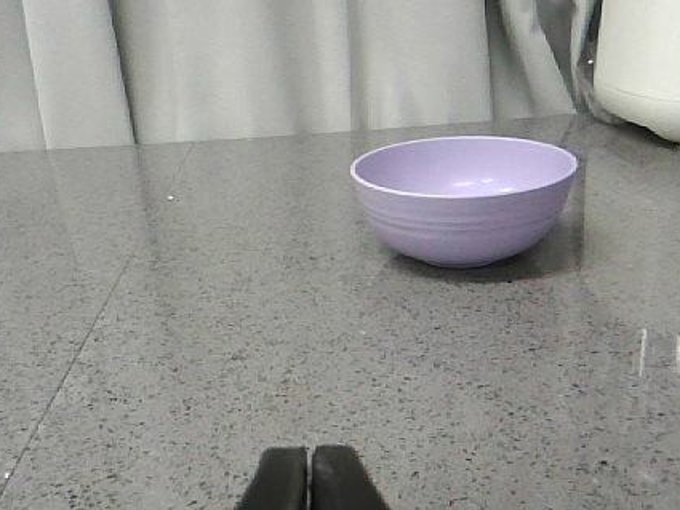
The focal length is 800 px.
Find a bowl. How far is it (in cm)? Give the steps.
Pixel: (464, 199)
Edge pixels: (360, 202), (565, 202)
Size in pixels = 565 − 360 = 205 px
Physical size ≈ 11.6 cm
Depth = focal length × physical size ÷ size in pixels = 800 × 11.6 ÷ 205 = 45.3 cm
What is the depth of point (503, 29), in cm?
83.7
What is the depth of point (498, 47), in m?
0.844
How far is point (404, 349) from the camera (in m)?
0.403
